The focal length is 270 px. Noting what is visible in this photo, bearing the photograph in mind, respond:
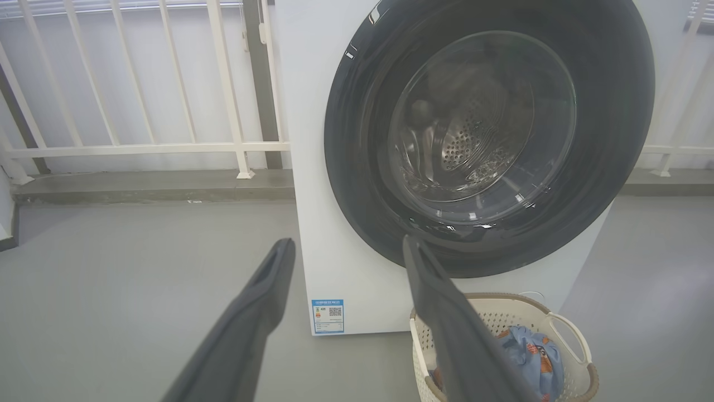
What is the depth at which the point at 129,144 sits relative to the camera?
114.7 cm

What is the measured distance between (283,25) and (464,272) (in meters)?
0.471

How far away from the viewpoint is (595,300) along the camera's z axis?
71.0 centimetres

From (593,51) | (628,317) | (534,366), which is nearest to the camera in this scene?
(593,51)

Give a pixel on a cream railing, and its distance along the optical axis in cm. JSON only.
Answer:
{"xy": [139, 150], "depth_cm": 113.5}

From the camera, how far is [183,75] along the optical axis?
1.041 m

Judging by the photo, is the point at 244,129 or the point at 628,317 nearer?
the point at 628,317

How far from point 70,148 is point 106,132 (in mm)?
169

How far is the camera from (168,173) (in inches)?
50.42

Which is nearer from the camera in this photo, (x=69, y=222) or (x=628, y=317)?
(x=628, y=317)

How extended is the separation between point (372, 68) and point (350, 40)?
0.049 m

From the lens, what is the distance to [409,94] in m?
0.401

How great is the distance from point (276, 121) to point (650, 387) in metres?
1.299

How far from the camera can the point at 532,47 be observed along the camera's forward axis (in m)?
0.362

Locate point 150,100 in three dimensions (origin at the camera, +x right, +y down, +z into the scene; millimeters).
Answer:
(-810, -374, 1075)

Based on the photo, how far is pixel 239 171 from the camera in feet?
4.025

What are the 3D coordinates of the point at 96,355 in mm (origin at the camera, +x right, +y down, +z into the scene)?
(-562, 350, 573)

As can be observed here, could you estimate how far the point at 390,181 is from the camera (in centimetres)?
45.1
